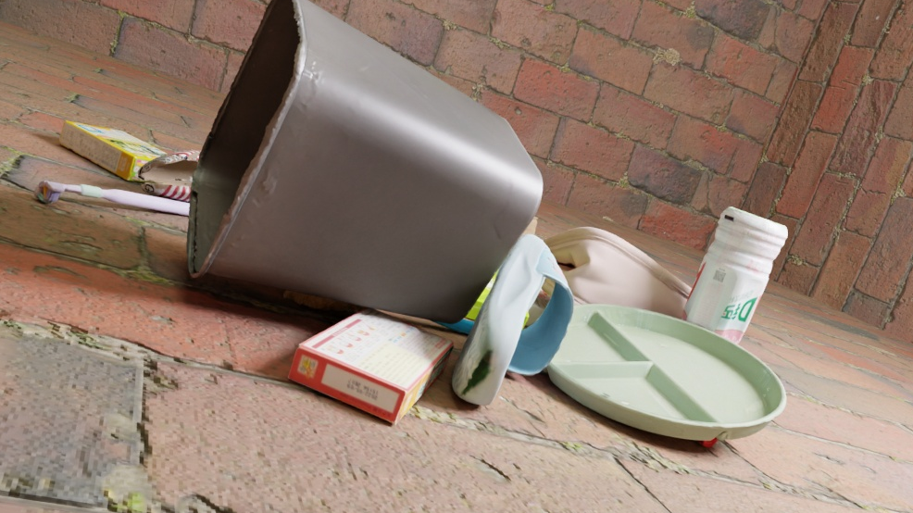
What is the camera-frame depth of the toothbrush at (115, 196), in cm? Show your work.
Edge pixels: (37, 191), (189, 205)
True span across the view ≈ 14.8 cm
Apparent span = √((189 − 37)² + (205 − 191)²) = 153 px
Focal length ≈ 850 px
Distance from the camera = focal length × true span / apparent span = 850 × 14.8 / 153 = 82.2 cm
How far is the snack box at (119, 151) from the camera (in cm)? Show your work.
Edge pixels: (65, 121), (152, 160)
True span across the view ≈ 11.4 cm
Apparent span = √((152 − 65)² + (160 − 121)²) = 95 px
Distance from the camera = focal length × true span / apparent span = 850 × 11.4 / 95 = 102.0 cm
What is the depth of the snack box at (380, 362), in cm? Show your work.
Edge pixels: (299, 344), (421, 396)
True span across the view ≈ 9.4 cm
Apparent span = √((421 − 299)² + (396 − 344)²) = 133 px
Distance from the camera = focal length × true span / apparent span = 850 × 9.4 / 133 = 60.1 cm
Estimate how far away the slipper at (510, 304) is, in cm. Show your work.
Edge pixels: (544, 242), (467, 403)
True span across the view ≈ 14.6 cm
Apparent span = √((544 − 467)² + (403 − 242)²) = 178 px
Distance from the camera = focal length × true span / apparent span = 850 × 14.6 / 178 = 69.7 cm
